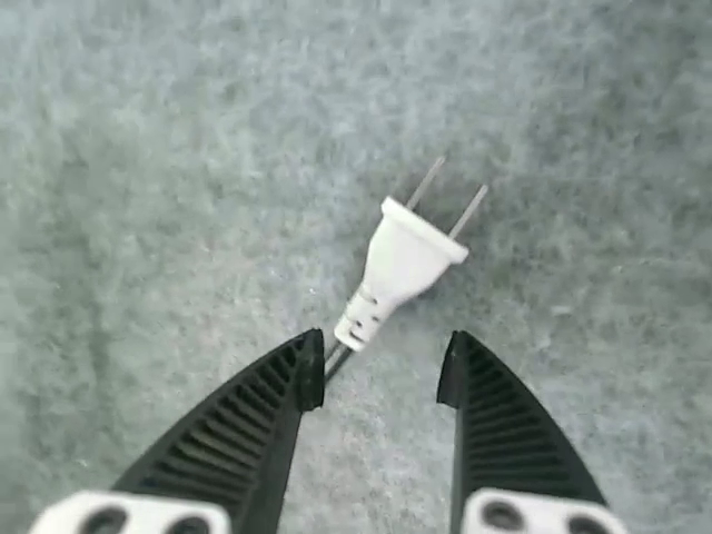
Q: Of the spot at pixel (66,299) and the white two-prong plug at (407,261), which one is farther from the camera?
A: The spot at pixel (66,299).
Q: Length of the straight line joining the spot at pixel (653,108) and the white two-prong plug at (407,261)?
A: Roughly 71 mm.
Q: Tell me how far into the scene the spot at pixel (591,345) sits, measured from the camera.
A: Roughly 132 mm.
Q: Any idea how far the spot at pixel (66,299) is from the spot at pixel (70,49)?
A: Roughly 72 mm.
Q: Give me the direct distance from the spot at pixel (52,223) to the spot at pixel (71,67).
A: Roughly 45 mm.
